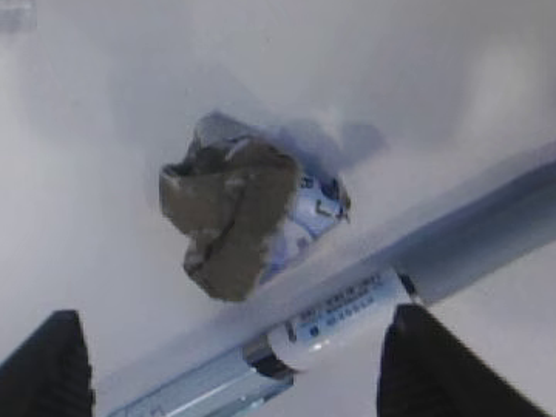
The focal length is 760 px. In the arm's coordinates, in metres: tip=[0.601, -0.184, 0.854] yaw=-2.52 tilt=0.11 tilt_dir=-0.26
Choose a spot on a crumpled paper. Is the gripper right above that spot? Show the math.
Crumpled paper: pixel (238, 213)
Spot straight below the gripper: (239, 238)
Error right in the picture ≈ 0.000 m
Error up in the picture ≈ 0.005 m
Picture right, in the arm's axes = (cos(yaw), sin(yaw)) = (cos(-2.52), sin(-2.52)) = (-0.813, -0.582)
Picture up, in the arm's axes = (-sin(yaw), cos(yaw)) = (0.582, -0.813)
Move = error right × picture right + error up × picture up = 0.000 × (-0.813, -0.582) + 0.005 × (0.582, -0.813) = (0.003, -0.004) m
New position = tip + move = (0.601, -0.184) + (0.003, -0.004) = (0.604, -0.188) m
Length of the move = √(0.003² + (-0.004)²) = 0.005 m
Lined up (within 0.02 m)? 0.005 < 0.02, so yes
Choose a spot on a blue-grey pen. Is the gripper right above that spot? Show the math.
Blue-grey pen: pixel (360, 303)
Spot straight below the gripper: (239, 238)
Error right in the picture ≈ 0.027 m
Error up in the picture ≈ -0.021 m
Picture right, in the arm's axes = (cos(yaw), sin(yaw)) = (cos(-2.52), sin(-2.52)) = (-0.813, -0.582)
Picture up, in the arm's axes = (-sin(yaw), cos(yaw)) = (0.582, -0.813)
Move = error right × picture right + error up × picture up = 0.027 × (-0.813, -0.582) + (-0.021) × (0.582, -0.813) = (-0.034, 0.001) m
New position = tip + move = (0.601, -0.184) + (-0.034, 0.001) = (0.567, -0.183) m
Length of the move = √((-0.034)² + 0.001²) = 0.034 m
Lined up (within 0.02 m)? 0.034 ≥ 0.02, so no
